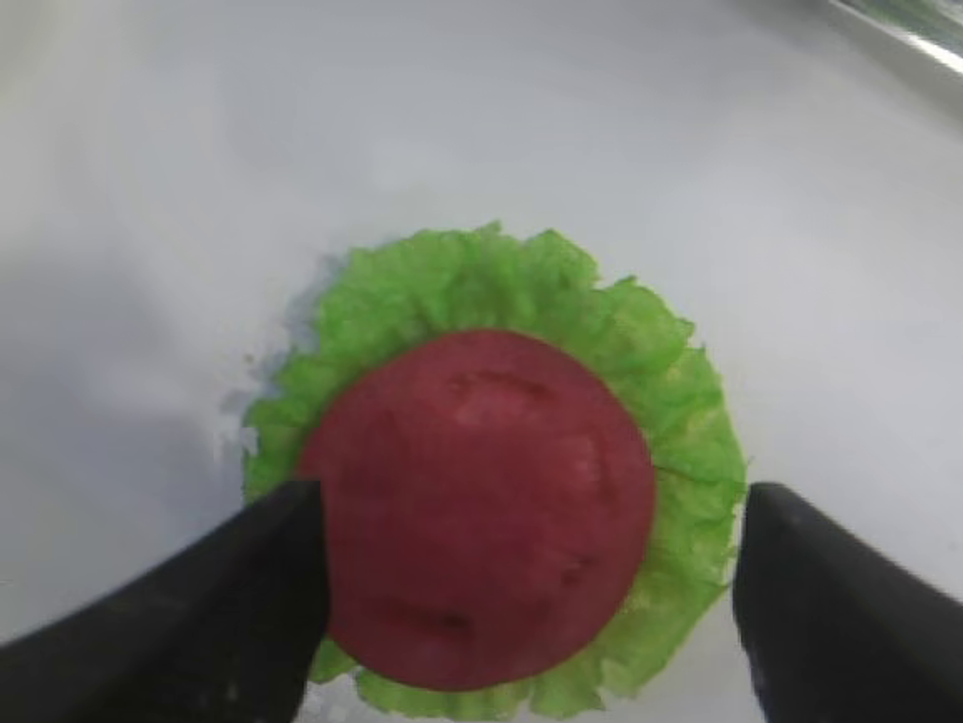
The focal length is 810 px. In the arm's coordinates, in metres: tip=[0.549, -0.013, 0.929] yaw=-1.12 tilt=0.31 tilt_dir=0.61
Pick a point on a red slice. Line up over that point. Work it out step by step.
Red slice: pixel (484, 468)
Spot straight below the gripper: (546, 475)
Offset right in the image ≈ -0.013 m
Offset up in the image ≈ 0.002 m
Image right, in the arm's axes = (cos(yaw), sin(yaw)) = (cos(-1.12), sin(-1.12)) = (0.436, -0.900)
Image up, in the arm's axes = (-sin(yaw), cos(yaw)) = (0.900, 0.436)
Move = offset right · image right + offset up · image up = -0.013 · (0.436, -0.900) + 0.002 · (0.900, 0.436) = (-0.004, 0.013) m
New position = tip + move = (0.549, -0.013) + (-0.004, 0.013) = (0.545, 0.000) m
Distance to move = √((-0.004)² + 0.013²) = 0.014 m
Already lined up (within 0.02 m)? 0.014 < 0.02, so yes
